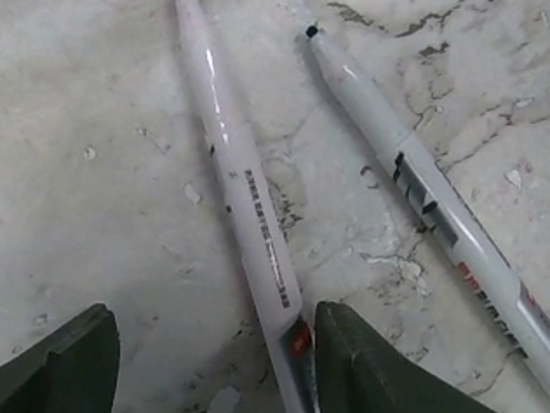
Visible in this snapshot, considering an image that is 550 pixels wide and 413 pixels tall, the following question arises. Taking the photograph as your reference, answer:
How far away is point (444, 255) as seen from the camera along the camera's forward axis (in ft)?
0.534

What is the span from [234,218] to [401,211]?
1.59 inches

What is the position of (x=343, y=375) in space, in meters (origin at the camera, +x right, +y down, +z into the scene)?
(0.011, 0.027, 0.109)

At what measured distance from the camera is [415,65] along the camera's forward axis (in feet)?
0.514

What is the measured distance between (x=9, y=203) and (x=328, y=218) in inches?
2.76

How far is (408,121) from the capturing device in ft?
0.518

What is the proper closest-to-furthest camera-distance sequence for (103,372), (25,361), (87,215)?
(25,361), (103,372), (87,215)

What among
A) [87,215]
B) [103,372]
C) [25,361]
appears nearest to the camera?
[25,361]

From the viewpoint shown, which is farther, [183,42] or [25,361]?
[183,42]

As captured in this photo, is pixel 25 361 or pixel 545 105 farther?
pixel 545 105

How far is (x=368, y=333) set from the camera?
120 mm

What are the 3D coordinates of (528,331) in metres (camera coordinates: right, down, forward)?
(0.058, 0.029, 0.158)

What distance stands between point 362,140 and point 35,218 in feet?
0.245

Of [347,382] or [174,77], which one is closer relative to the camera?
[347,382]

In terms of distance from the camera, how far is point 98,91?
14.5 cm

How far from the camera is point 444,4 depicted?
15.6 centimetres

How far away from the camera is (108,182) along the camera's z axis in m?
0.147

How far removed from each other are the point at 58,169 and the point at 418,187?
7.8 cm

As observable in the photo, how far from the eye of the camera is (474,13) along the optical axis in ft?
0.518

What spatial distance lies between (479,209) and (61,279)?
98mm

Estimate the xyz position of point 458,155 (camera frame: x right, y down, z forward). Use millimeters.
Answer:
(43, -12, 161)

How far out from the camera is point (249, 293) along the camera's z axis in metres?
0.155
